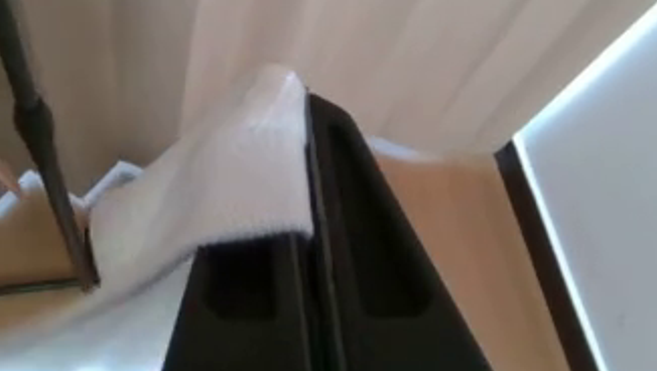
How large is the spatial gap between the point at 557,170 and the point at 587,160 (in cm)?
10.2

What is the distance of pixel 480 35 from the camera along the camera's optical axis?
118.0 centimetres

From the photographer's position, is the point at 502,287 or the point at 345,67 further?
the point at 502,287

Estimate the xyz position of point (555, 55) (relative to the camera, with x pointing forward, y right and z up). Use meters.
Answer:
(1.310, 0.428, 0.250)

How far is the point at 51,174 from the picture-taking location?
661 millimetres

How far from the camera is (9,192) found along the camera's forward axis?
53.32 inches

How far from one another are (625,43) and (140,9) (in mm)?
892

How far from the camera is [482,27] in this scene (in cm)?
115.9

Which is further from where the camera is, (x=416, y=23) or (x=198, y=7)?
(x=416, y=23)

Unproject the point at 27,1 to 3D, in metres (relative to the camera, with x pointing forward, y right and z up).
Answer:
(0.787, -0.385, 0.236)

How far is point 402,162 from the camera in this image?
1.672 metres

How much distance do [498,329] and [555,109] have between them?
19.67 inches

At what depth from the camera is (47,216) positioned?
137.6 cm

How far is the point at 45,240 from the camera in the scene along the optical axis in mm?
1353

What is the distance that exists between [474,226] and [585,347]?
345mm

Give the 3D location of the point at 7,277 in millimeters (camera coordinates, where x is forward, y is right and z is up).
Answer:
(1303, -668, -193)

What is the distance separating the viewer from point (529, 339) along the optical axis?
5.085 feet

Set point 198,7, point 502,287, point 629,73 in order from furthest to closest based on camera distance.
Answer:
point 502,287 → point 629,73 → point 198,7

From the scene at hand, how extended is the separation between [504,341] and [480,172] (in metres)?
0.420

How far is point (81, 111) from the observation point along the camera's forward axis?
1.106 meters

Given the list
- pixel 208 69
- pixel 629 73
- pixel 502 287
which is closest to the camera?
pixel 208 69

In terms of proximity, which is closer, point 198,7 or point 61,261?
point 198,7

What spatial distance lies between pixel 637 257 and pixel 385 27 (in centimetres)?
67.1
